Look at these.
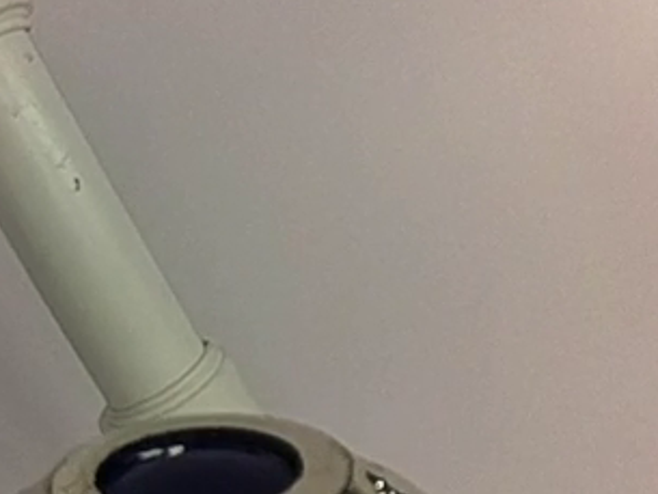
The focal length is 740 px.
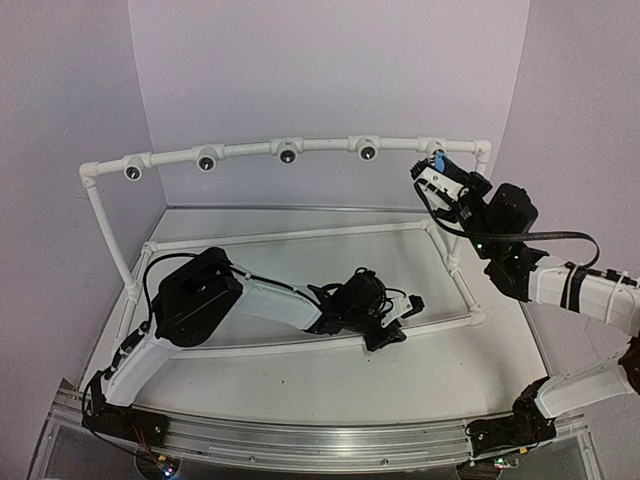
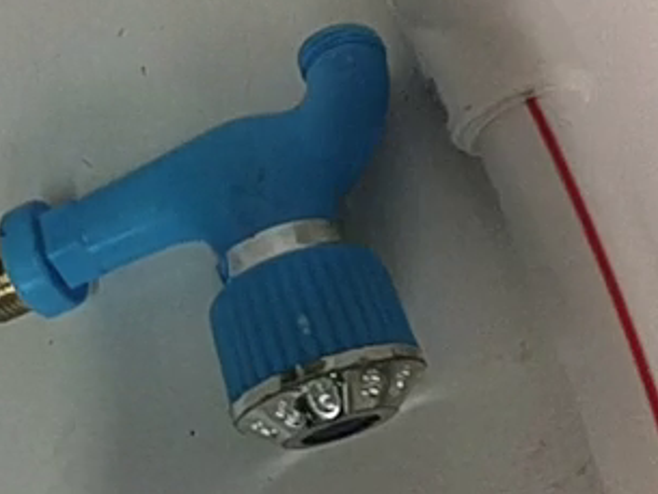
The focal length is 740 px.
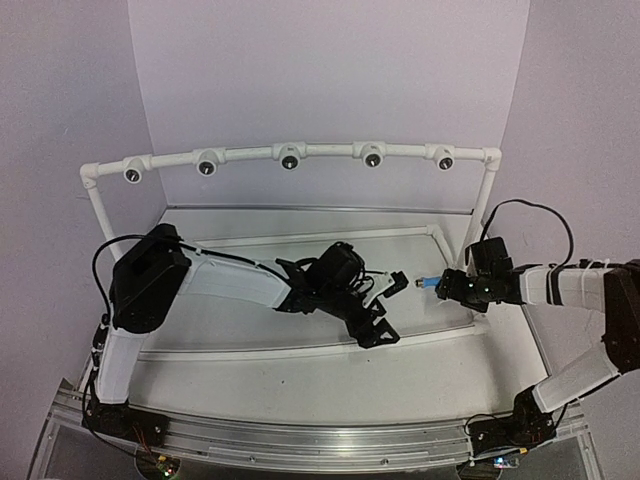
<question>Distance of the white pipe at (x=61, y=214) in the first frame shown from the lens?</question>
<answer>Looks like 13.6 cm.</answer>
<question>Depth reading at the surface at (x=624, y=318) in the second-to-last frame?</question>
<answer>Close to 13.0 cm.</answer>
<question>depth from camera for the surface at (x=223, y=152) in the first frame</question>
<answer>About 50.4 cm from the camera.</answer>
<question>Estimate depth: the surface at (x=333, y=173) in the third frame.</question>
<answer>Estimated at 15.2 cm.</answer>
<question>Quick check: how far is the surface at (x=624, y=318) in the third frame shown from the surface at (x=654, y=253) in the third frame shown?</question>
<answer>Straight line: 3.6 cm.</answer>
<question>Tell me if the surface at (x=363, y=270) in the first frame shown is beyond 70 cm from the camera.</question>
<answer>No.</answer>
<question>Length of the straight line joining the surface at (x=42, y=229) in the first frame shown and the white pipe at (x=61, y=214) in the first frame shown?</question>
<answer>Looks like 0.5 cm.</answer>
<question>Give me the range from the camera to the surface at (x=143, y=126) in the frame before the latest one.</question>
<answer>The camera is 18.4 cm from the surface at (x=143, y=126) in the frame before the latest one.</answer>
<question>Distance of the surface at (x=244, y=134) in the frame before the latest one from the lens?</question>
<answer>The surface at (x=244, y=134) in the frame before the latest one sits about 15.3 cm away.</answer>
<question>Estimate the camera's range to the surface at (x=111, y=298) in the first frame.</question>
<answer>It's roughly 13.8 cm from the lens.</answer>
